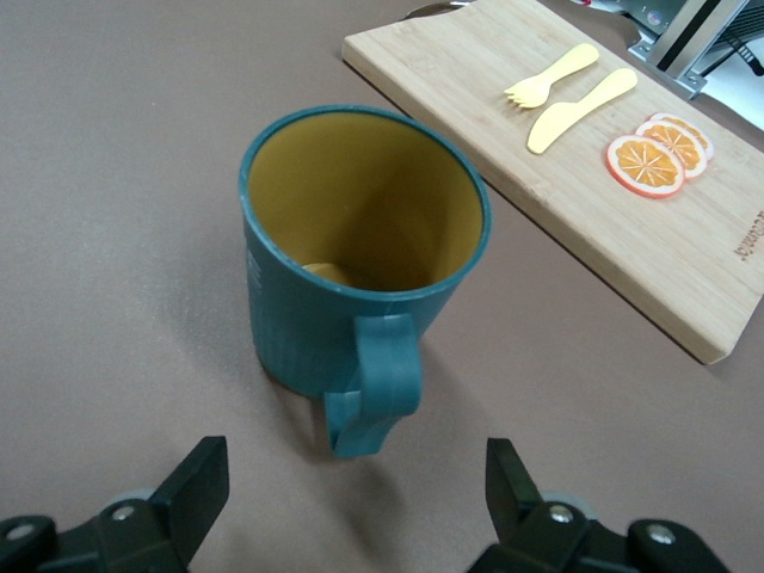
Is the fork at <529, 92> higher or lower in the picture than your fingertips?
higher

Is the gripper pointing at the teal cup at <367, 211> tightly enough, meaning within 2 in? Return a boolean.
false

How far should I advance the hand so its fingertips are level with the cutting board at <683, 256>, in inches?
approximately 5.4 in

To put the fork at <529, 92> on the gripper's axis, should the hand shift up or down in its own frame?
up

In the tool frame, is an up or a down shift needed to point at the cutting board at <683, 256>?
up

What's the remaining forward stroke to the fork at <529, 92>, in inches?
approximately 7.9 in

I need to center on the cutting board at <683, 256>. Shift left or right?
right

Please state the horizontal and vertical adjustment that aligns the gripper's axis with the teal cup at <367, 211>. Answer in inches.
right by 0.1 in, up by 3.7 in

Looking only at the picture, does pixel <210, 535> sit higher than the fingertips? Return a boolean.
false

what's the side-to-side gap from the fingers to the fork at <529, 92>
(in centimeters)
right by 11.8 cm

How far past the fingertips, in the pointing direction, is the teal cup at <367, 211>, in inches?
approximately 2.0 in

